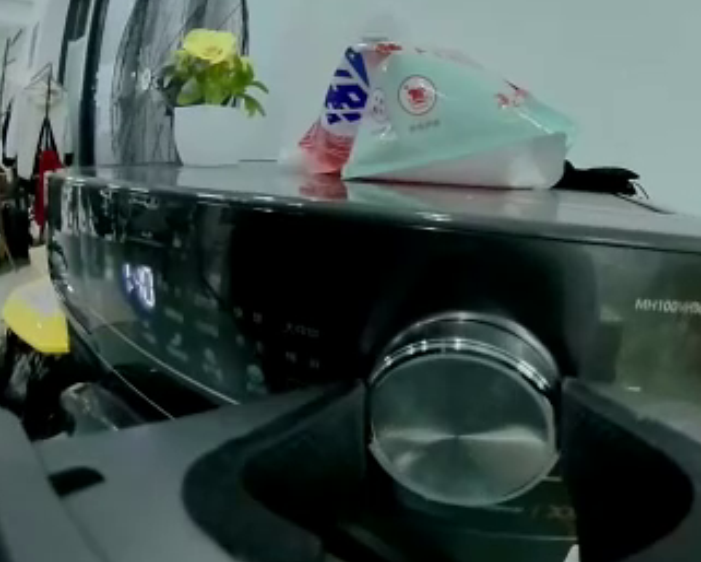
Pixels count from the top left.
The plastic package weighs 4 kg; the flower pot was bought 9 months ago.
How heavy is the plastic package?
4 kg
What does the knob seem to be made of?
Brushed metal
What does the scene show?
A gripper is positioned around a round metallic knob on the front of a dark, glossy appliance with a lit display. On top of the appliance are a colourful plastic package and a yellow flower in a white pot. Behind it is a pale wall, with other items blurred at the left.
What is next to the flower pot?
A pale green, red and blue plastic package is next to the flower pot, on top of the appliance.
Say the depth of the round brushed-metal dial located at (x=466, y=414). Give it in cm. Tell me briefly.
About 8.9 cm from the camera.
